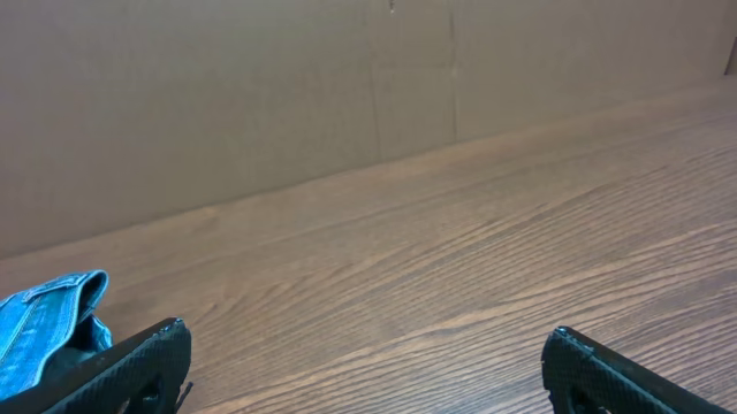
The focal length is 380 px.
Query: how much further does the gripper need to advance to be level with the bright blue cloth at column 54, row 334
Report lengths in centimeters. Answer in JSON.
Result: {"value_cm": 12.4}
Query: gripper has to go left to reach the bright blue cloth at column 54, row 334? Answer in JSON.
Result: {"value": true}
